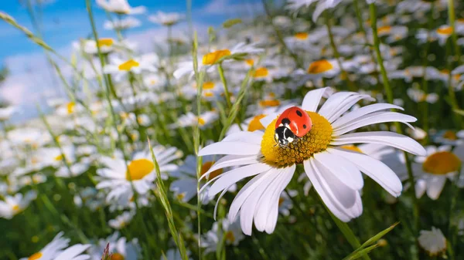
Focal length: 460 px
The segment joining the daisy flower at (312,157) and the ladybug at (291,125) has a length of 1 cm.
The estimate for the length of the daisy flower at (312,157) is 4 cm.
